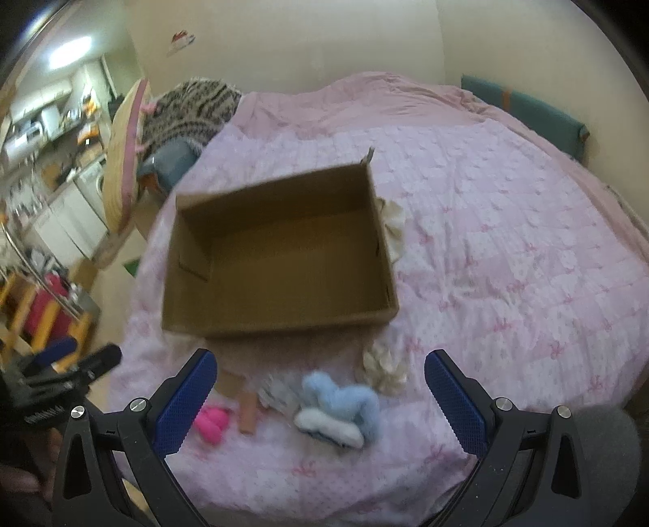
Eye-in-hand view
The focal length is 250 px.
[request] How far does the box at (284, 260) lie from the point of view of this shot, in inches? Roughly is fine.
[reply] Approx. 15 inches
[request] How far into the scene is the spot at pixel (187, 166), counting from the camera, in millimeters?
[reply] Approx. 649 millimeters
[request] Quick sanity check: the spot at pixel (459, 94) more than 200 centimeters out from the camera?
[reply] No
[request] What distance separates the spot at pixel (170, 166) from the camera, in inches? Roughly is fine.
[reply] Approx. 22 inches
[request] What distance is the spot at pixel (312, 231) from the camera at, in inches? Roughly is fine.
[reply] Approx. 15 inches
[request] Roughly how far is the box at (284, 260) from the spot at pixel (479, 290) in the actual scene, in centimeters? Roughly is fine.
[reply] Approx. 29 centimeters
